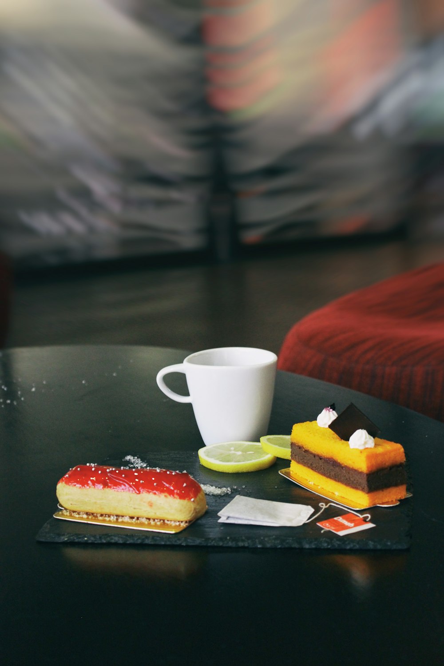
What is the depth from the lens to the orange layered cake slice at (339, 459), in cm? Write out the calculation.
Edges: (290, 433), (406, 493)
Actual size across the view ≈ 10.7 cm
Size in the image = √((406 − 290)² + (493 − 433)²) = 131 px
Focal length ≈ 1460 px
Depth = focal length × actual size ÷ size in the image = 1460 × 10.7 ÷ 131 = 119.3 cm
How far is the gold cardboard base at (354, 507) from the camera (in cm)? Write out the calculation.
Edges: (278, 471), (411, 496)
Actual size across the view ≈ 11.2 cm
Size in the image = √((411 − 278)² + (496 − 471)²) = 135 px
Depth = focal length × actual size ÷ size in the image = 1460 × 11.2 ÷ 135 = 121.1 cm
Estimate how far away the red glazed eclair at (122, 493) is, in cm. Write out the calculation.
Edges: (56, 485), (206, 500)
Actual size across the view ≈ 12.1 cm
Size in the image = √((206 − 56)² + (500 − 485)²) = 151 px
Depth = focal length × actual size ÷ size in the image = 1460 × 12.1 ÷ 151 = 117.0 cm
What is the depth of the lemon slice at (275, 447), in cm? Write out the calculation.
Edges: (260, 442), (290, 442)
Actual size across the view ≈ 2.7 cm
Size in the image = 290 − 260 = 30 px
Depth = focal length × actual size ÷ size in the image = 1460 × 2.7 ÷ 30 = 131.4 cm
